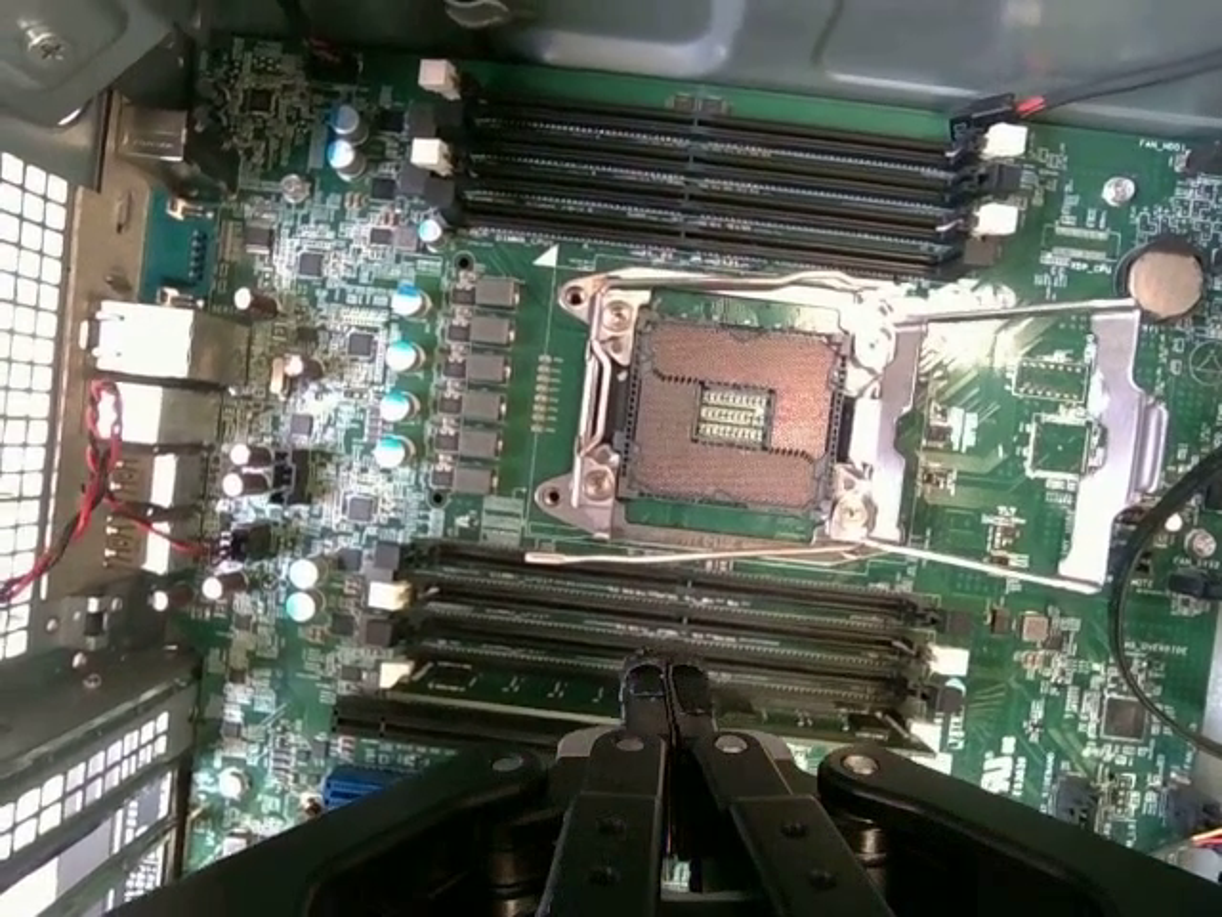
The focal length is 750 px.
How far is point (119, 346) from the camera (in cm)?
18.2
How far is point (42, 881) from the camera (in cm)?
16.3
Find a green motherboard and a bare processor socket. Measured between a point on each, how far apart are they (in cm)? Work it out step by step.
Green motherboard: pixel (306, 383), depth ~ 21.1 cm
Bare processor socket: pixel (736, 411), depth ~ 20.8 cm
Offset across the image ~ 12.1 cm
Depth offset = 21.1 - 20.8 = 0.3 cm
Straight-line distance = sqrt(offset across the image**2 + depth offset**2) = sqrt(12.1**2 + 0.3**2) = 12.1 cm
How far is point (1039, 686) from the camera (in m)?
0.210
